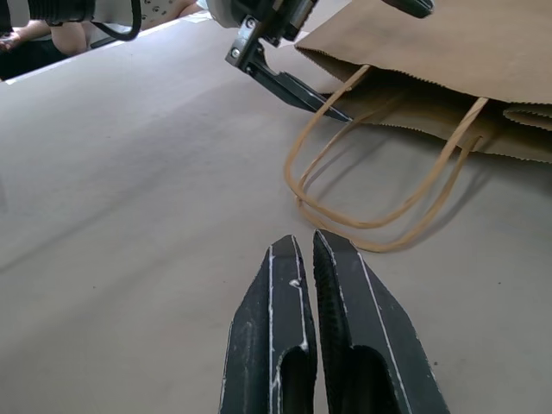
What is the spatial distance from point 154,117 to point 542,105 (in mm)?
289

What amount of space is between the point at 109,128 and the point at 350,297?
12.36 inches

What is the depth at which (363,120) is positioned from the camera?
244 mm

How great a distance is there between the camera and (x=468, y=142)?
0.200 meters

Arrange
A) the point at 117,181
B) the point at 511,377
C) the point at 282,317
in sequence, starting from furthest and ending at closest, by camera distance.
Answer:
1. the point at 117,181
2. the point at 511,377
3. the point at 282,317

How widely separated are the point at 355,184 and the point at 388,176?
2.1 centimetres

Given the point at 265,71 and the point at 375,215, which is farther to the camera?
the point at 265,71

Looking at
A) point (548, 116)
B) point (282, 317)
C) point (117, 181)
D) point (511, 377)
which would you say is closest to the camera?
point (282, 317)

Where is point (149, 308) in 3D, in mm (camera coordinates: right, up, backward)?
(-60, -49, -166)

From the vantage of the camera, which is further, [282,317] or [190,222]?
[190,222]

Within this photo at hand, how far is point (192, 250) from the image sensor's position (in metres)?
0.189

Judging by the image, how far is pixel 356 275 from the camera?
73 millimetres

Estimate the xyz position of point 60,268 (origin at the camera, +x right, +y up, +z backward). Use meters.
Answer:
(-0.123, -0.035, -0.196)

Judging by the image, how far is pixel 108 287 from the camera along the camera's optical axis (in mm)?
180

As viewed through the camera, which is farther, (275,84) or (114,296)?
(275,84)

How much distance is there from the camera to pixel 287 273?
74 millimetres

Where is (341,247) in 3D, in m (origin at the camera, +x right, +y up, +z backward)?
(0.017, -0.010, -0.082)

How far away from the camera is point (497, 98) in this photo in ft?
0.558

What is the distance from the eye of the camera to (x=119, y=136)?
0.301m

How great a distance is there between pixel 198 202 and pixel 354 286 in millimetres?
162

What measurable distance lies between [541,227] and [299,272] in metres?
0.154

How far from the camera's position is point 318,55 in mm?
242

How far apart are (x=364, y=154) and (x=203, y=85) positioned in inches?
8.07
